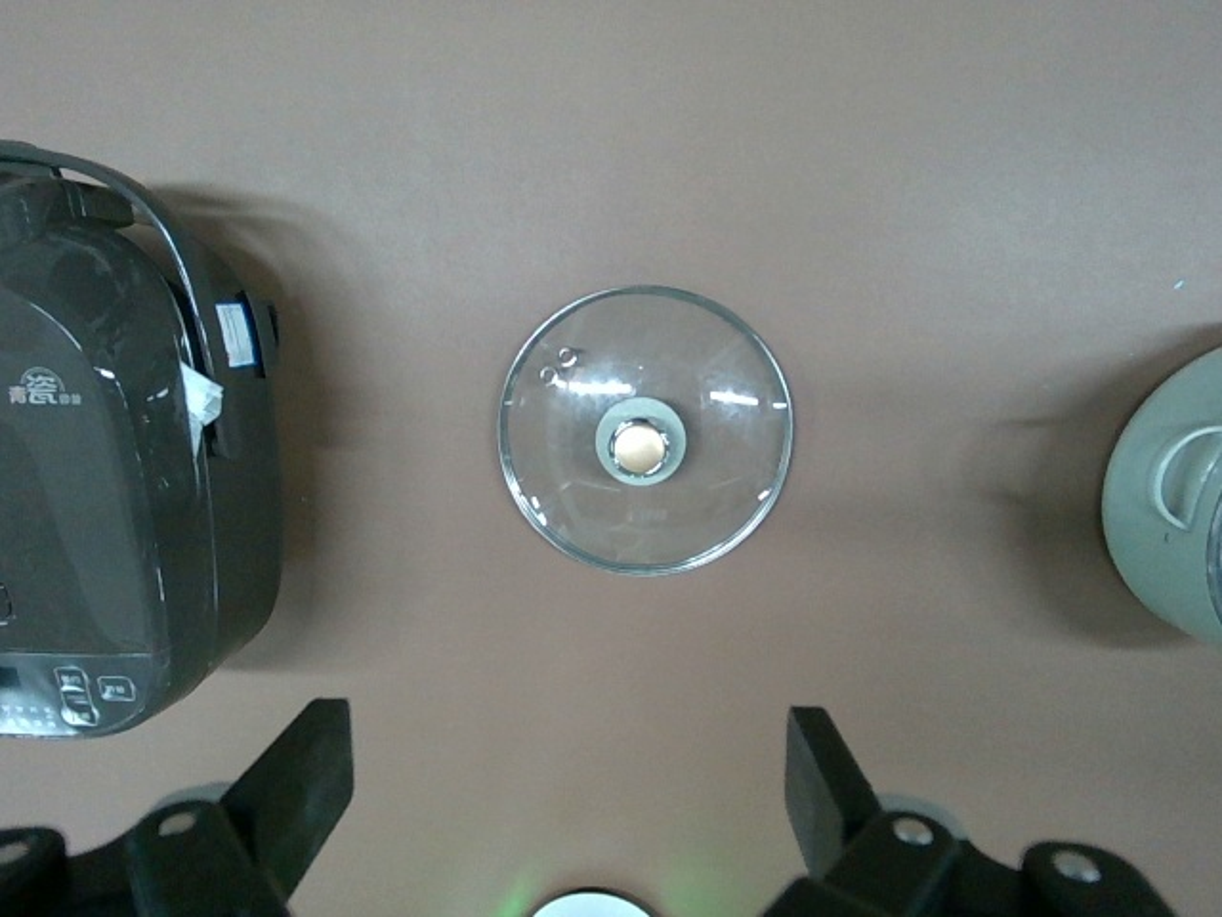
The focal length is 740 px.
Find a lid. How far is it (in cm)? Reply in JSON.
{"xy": [646, 411], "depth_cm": 57.2}
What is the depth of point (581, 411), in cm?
61.0
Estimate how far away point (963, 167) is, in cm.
55.7
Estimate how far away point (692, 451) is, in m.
0.61
